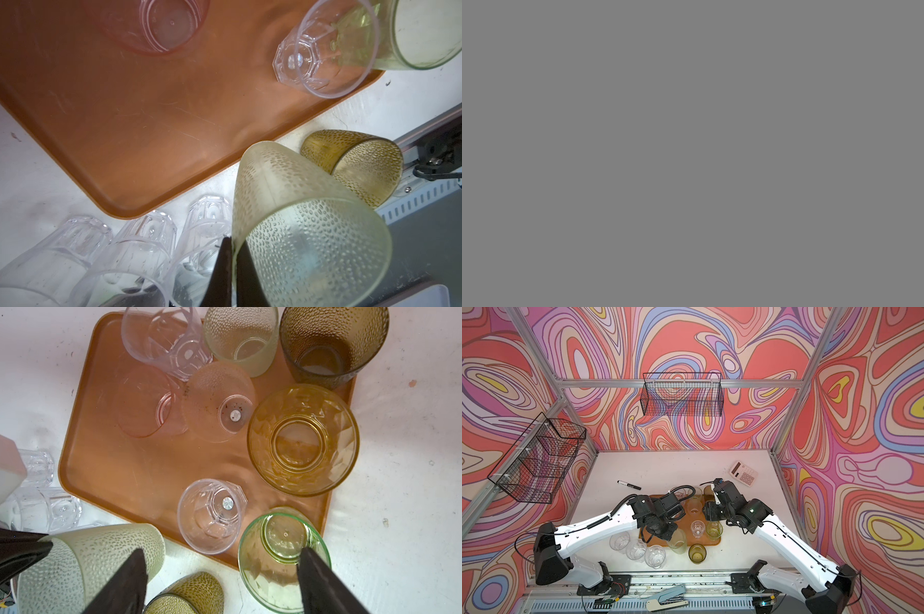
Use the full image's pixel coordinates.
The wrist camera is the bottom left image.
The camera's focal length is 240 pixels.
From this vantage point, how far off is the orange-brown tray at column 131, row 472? 13.3 inches
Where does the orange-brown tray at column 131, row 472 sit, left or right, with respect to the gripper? Left
